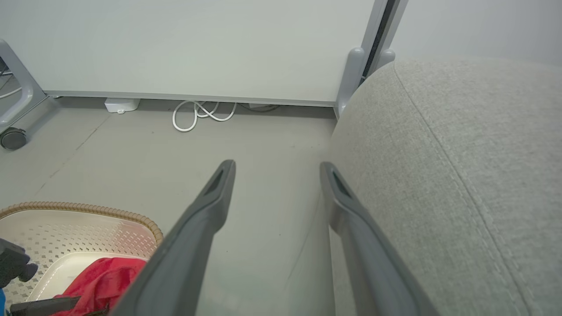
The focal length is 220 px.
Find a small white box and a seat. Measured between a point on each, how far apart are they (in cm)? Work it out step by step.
Small white box: pixel (120, 104), depth ≈ 68.3 cm
Seat: pixel (460, 175), depth ≈ 14.5 cm
Difference in the image plane ≈ 66.5 cm
Depth difference = 68.3 − 14.5 = 53.8 cm
Total distance = √(difference in the image plane² + depth difference²) = √(66.5² + 53.8²) = 85.5 cm
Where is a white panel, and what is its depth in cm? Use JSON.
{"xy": [198, 43], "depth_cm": 53.4}
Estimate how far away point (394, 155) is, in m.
0.196
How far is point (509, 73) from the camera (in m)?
0.212
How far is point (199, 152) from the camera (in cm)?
59.9
